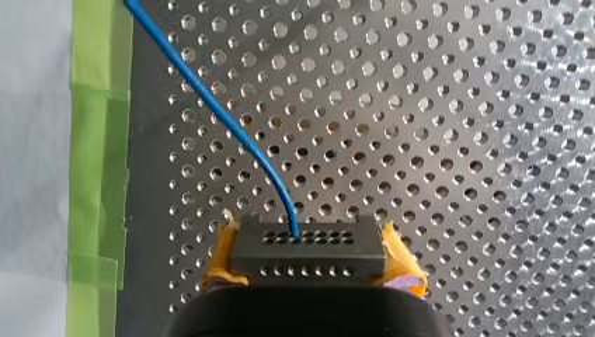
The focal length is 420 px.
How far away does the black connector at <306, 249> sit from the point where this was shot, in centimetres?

The depth is 11.4 cm.

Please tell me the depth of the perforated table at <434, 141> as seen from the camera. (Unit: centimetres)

29.0 cm from the camera.

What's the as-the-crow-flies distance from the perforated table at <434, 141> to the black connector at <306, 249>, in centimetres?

Just about 20.3 cm.

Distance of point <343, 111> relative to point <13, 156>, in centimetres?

About 24.0 cm apart.

